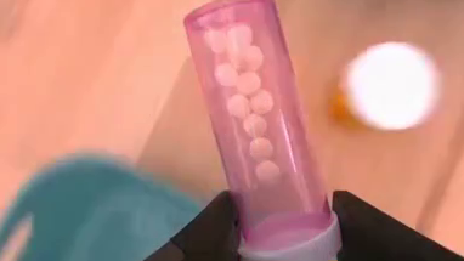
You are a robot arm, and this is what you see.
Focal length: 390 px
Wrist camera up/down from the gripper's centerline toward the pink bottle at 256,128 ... up
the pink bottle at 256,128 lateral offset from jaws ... left 0.9 cm
